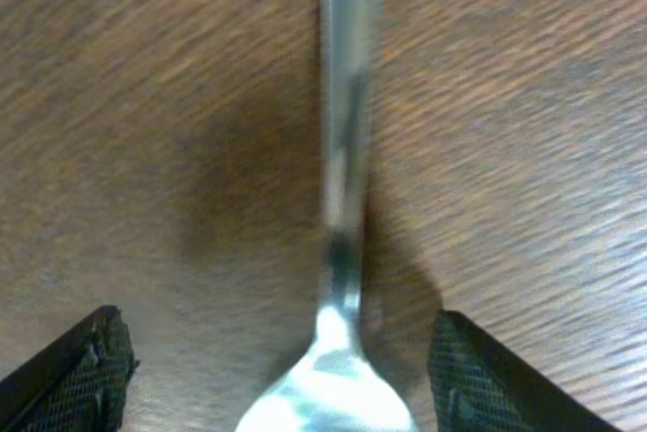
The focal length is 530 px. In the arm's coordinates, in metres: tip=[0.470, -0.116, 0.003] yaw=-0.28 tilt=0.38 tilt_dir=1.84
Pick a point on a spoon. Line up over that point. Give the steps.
Spoon: at (332, 397)
Where the gripper would land: (285, 311)
Error right in the picture ≈ 0.010 m
Error up in the picture ≈ -0.017 m
Picture right, in the arm's axes = (cos(yaw), sin(yaw)) = (cos(-0.28), sin(-0.28)) = (0.961, -0.276)
Picture up, in the arm's axes = (-sin(yaw), cos(yaw)) = (0.276, 0.961)
Move = error right × picture right + error up × picture up = 0.010 × (0.961, -0.276) + (-0.017) × (0.276, 0.961) = (0.005, -0.019) m
New position = tip + move = (0.470, -0.116) + (0.005, -0.019) = (0.475, -0.135) m
Distance to move = √(0.005² + (-0.019)²) = 0.01965 m
Lined up to begin with (within 0.02 m)? 0.01965 < 0.02, so yes
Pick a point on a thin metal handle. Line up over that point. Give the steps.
Thin metal handle: at (346, 57)
Where the gripper would land: (285, 311)
Error right in the picture ≈ 0.012 m
Error up in the picture ≈ 0.050 m
Picture right, in the arm's axes = (cos(yaw), sin(yaw)) = (cos(-0.28), sin(-0.28)) = (0.961, -0.276)
Picture up, in the arm's axes = (-sin(yaw), cos(yaw)) = (0.276, 0.961)
Move = error right × picture right + error up × picture up = 0.012 × (0.961, -0.276) + 0.050 × (0.276, 0.961) = (0.025, 0.045) m
New position = tip + move = (0.470, -0.116) + (0.025, 0.045) = (0.495, -0.071) m
Distance to move = √(0.025² + 0.045²) = 0.051 m
Lined up to begin with (within 0.02 m)? 0.051 ≥ 0.02, so no
